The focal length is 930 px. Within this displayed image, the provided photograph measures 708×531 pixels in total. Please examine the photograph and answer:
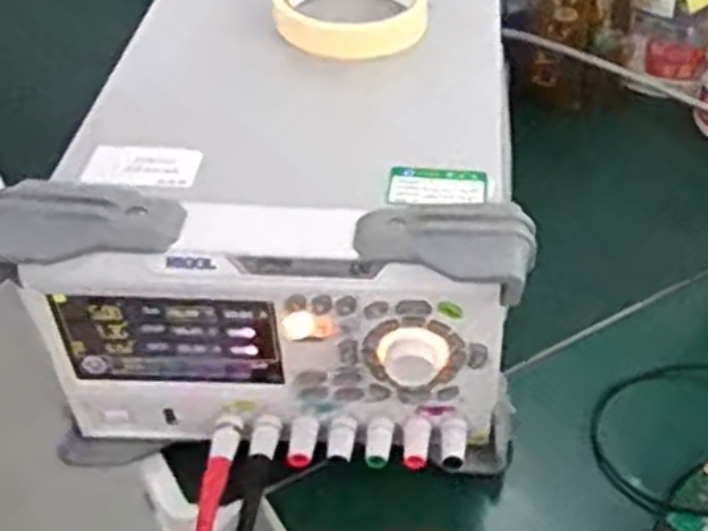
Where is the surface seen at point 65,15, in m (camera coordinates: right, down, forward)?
(-0.316, -0.283, 1.161)

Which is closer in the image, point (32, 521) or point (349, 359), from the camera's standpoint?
point (349, 359)

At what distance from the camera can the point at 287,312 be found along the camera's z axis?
45.1 centimetres

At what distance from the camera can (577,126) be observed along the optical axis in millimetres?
783

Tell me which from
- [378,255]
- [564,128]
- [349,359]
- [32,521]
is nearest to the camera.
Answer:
[378,255]

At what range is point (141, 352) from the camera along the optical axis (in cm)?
49.1

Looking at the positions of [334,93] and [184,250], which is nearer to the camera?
[184,250]

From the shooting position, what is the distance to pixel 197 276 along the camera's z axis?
448 mm

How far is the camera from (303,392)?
0.488 m

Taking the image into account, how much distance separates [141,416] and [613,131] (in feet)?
1.527

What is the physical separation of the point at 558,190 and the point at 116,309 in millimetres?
433

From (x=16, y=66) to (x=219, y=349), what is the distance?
0.808 m

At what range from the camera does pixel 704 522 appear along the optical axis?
18.39 inches

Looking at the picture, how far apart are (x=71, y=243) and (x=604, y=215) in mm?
490

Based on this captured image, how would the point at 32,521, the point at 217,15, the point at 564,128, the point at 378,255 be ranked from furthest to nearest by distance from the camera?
the point at 32,521, the point at 564,128, the point at 217,15, the point at 378,255

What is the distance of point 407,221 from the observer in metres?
0.432

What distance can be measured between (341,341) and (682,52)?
0.501 m

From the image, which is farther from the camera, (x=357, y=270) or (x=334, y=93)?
(x=334, y=93)

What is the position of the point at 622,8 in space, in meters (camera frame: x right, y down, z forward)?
(0.222, -0.214, 0.748)

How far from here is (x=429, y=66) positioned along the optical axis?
0.669 meters

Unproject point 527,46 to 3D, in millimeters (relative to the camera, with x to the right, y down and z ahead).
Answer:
(148, -186, 782)

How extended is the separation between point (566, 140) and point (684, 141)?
0.104 metres

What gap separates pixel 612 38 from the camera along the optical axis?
0.761 metres
